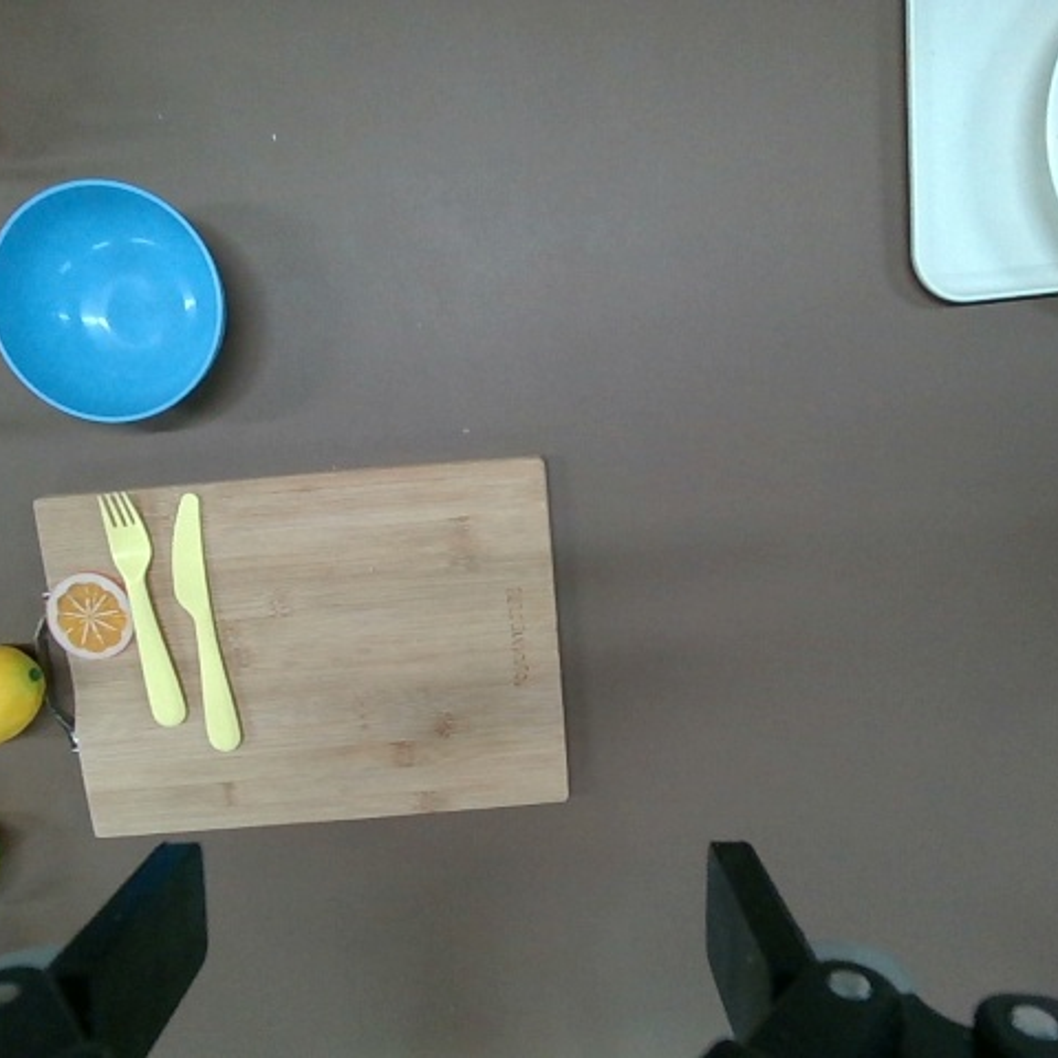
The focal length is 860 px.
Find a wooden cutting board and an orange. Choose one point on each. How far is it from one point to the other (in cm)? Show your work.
Wooden cutting board: pixel (384, 596), depth: about 56.1 cm
Orange: pixel (87, 611), depth: about 55.5 cm
Offset across the image: about 19.4 cm
Depth offset = 56.1 - 55.5 = 0.6 cm
Distance = sqrt(offset across the image^2 + depth offset^2) = sqrt(19.4^2 + 0.6^2) = 19.4 cm
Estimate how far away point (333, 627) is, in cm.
56.4
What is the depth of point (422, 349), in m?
0.55
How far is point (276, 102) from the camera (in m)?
0.52
